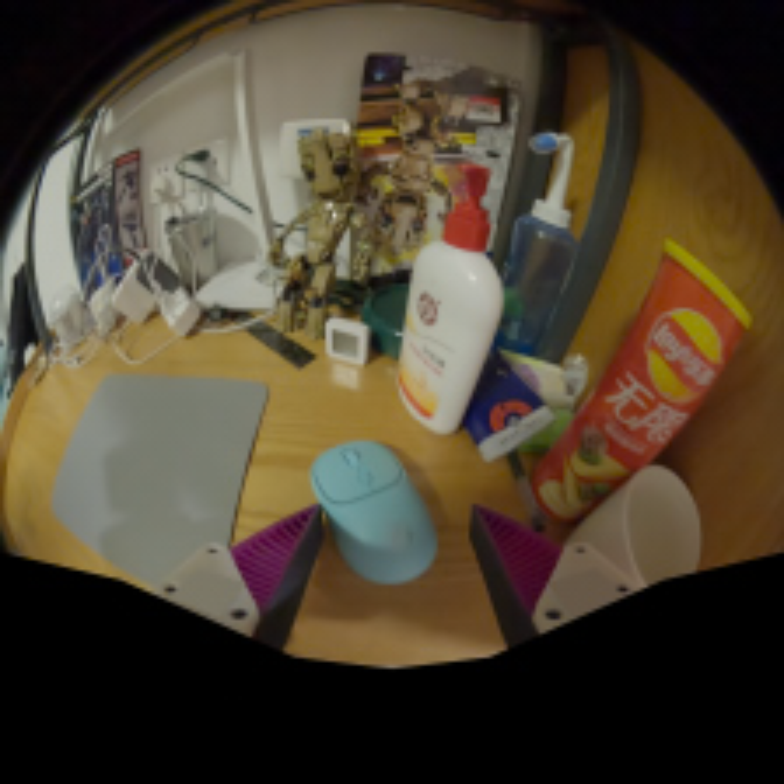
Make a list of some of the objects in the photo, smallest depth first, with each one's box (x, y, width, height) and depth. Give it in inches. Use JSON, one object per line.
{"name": "white pump bottle", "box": [399, 164, 105, 270], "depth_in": 6.8}
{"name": "light blue computer mouse", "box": [312, 441, 126, 143], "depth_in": 6.9}
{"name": "blue transparent bottle", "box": [494, 133, 84, 224], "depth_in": 9.4}
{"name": "blue box", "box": [462, 350, 94, 112], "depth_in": 9.7}
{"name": "gold robot figurine", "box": [270, 130, 104, 210], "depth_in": 9.8}
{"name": "white power adapter", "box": [158, 287, 42, 49], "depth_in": 11.7}
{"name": "dark green bowl", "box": [360, 284, 50, 76], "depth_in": 13.0}
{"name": "gold robot figurine", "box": [364, 80, 88, 176], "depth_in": 13.4}

